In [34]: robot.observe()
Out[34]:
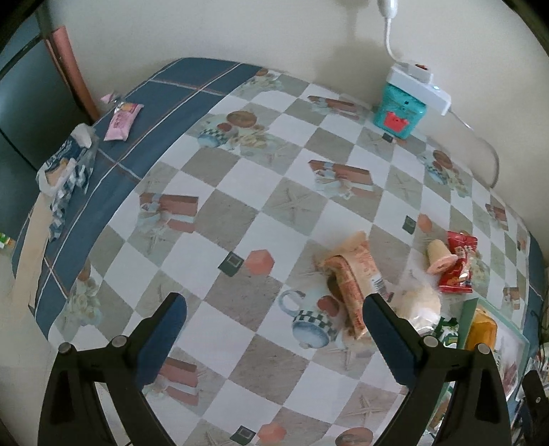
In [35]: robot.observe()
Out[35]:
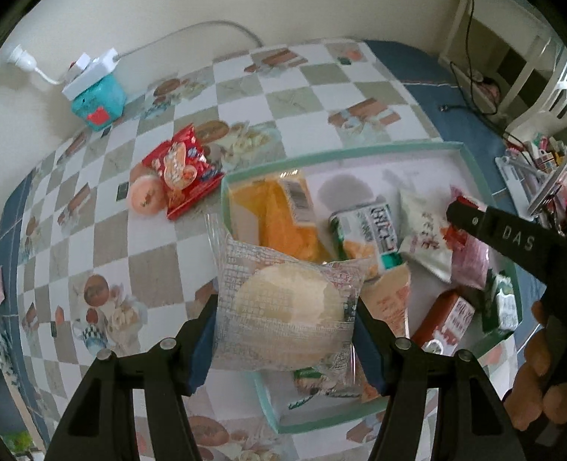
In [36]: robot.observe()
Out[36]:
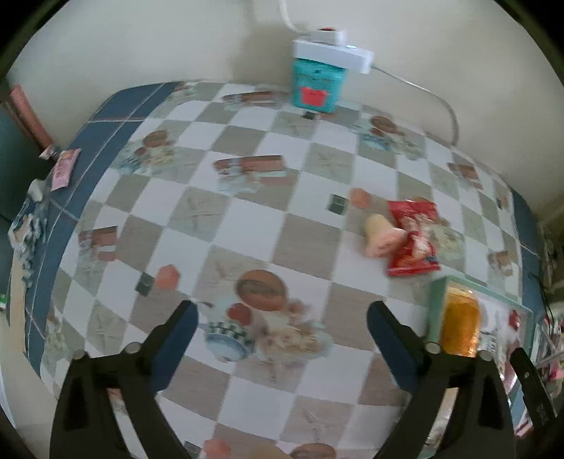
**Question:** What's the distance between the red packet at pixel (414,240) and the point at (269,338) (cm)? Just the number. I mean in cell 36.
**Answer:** 17.8

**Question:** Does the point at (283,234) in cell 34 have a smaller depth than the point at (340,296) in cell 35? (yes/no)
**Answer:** No.

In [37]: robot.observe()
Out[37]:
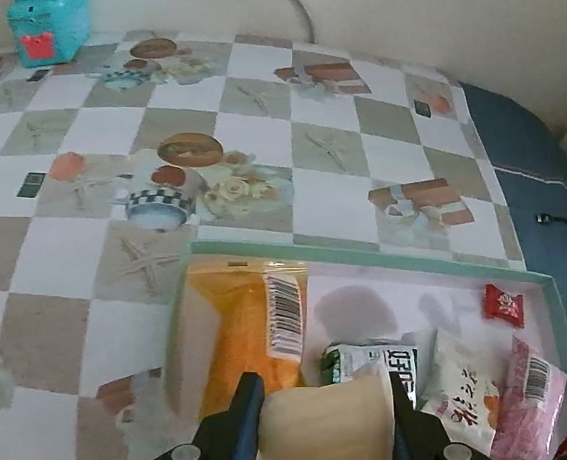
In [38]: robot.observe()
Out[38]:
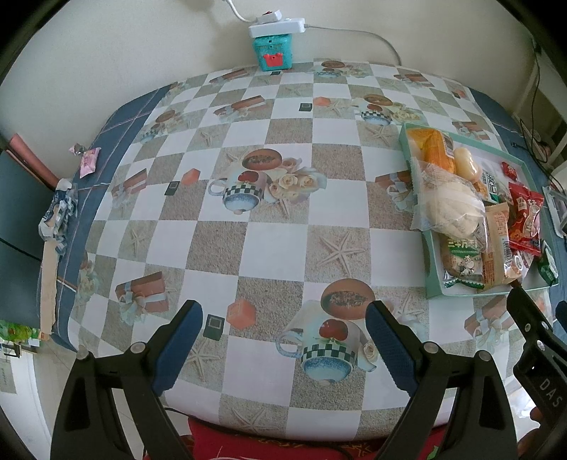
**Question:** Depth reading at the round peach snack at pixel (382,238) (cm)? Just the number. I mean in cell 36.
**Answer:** 20.0

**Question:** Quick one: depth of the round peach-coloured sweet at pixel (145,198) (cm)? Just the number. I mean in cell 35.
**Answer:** 20.8

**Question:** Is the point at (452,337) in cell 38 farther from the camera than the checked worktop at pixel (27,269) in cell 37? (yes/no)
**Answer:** No.

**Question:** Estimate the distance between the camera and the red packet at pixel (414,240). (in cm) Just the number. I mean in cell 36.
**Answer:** 19.5

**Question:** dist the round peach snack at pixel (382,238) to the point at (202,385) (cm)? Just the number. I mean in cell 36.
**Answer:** 23.5

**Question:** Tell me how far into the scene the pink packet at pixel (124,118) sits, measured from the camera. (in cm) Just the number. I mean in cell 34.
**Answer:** 29.9

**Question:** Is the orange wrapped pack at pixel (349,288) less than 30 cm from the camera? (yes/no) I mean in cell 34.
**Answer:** Yes.

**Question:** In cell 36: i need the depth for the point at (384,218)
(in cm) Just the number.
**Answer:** 21.5

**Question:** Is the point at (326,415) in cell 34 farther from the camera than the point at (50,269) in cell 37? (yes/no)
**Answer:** No.

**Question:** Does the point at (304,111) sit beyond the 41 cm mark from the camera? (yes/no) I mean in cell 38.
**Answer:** No.

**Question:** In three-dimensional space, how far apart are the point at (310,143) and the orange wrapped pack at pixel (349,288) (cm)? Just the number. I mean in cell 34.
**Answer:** 21.8

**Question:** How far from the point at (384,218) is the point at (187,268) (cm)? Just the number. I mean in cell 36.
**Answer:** 22.0

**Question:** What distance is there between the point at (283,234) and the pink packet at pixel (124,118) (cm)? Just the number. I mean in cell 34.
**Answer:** 35.4

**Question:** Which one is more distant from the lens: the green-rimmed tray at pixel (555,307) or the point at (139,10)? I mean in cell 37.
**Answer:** point at (139,10)

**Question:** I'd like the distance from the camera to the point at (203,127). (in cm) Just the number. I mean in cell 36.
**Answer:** 29.3

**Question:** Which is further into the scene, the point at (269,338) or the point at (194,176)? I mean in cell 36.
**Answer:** point at (194,176)

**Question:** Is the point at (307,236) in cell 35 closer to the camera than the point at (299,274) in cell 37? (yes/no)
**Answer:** Yes.

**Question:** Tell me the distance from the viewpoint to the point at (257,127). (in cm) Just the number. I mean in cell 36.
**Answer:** 29.3

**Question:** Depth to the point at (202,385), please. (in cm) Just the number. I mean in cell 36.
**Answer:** 17.5

